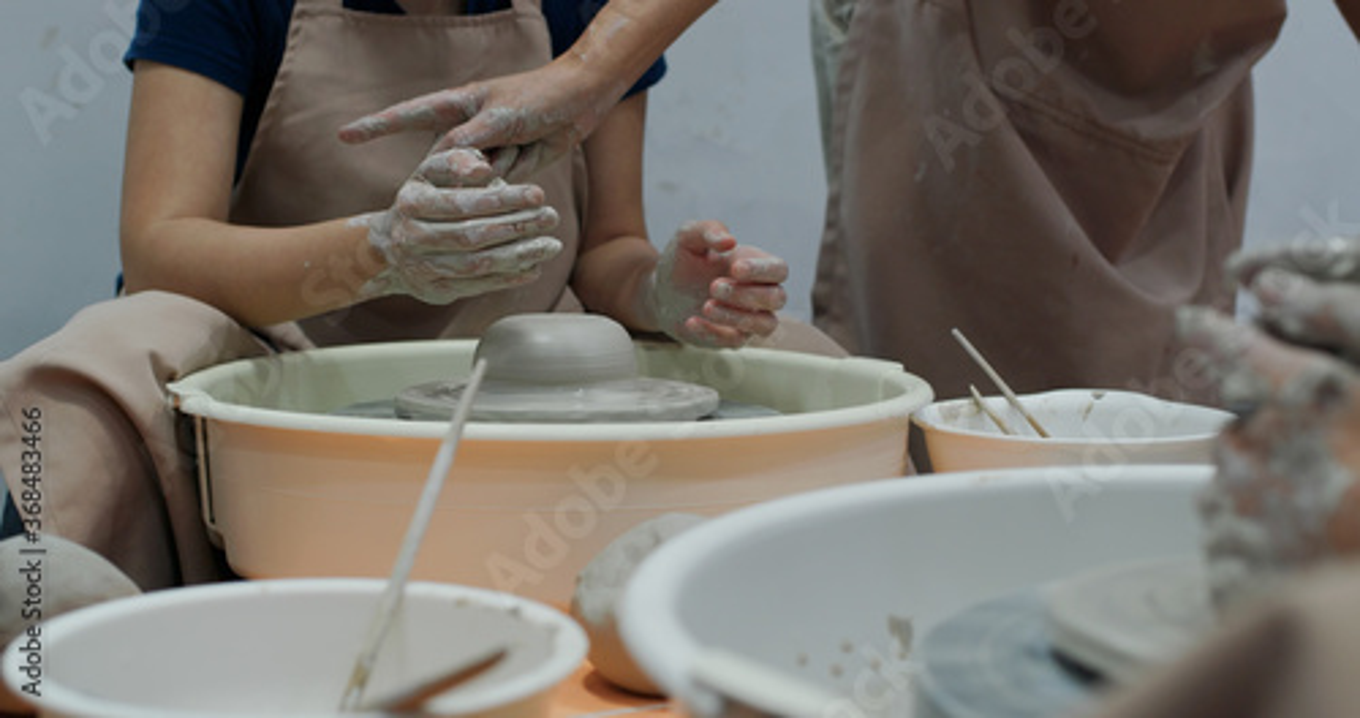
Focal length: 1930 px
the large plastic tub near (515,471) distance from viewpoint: 4 ft
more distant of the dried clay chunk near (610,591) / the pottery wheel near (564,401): the pottery wheel
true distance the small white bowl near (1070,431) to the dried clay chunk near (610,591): 2 ft
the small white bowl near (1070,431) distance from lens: 5 ft
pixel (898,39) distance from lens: 7 ft
